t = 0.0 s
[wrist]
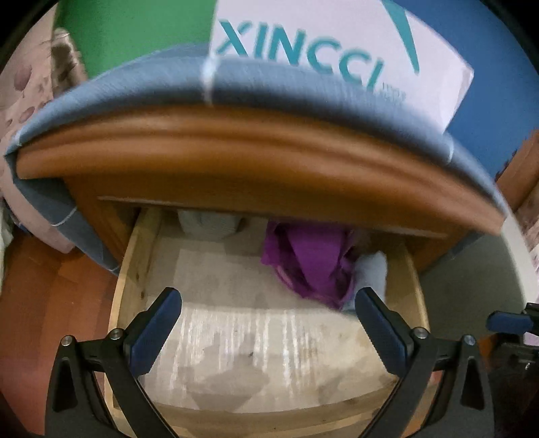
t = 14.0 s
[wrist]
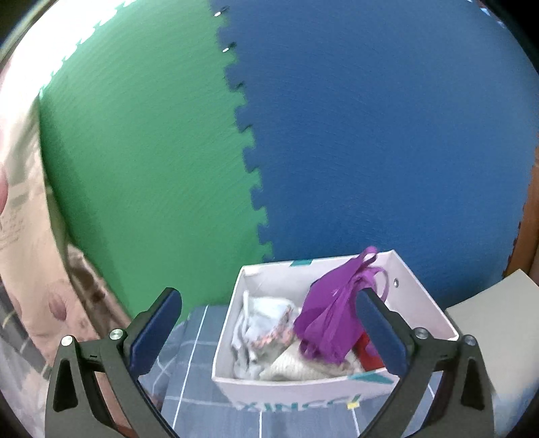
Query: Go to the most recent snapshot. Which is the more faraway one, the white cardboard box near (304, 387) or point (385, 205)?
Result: Point (385, 205)
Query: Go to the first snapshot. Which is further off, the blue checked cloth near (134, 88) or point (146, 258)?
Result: Point (146, 258)
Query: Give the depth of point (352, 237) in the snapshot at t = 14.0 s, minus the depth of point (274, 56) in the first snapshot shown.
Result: 24.8 centimeters
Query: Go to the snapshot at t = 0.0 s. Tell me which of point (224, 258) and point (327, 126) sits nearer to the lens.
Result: Point (327, 126)
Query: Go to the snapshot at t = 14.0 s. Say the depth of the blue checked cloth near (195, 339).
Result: 34.1 centimeters
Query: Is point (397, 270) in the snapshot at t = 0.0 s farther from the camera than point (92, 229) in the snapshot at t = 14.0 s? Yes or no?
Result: No
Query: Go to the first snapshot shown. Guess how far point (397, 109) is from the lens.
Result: 7.3 centimeters
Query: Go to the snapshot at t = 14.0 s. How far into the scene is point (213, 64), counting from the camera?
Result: 26.7 centimeters
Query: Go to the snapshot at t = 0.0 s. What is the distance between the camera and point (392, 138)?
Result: 7.6 centimeters
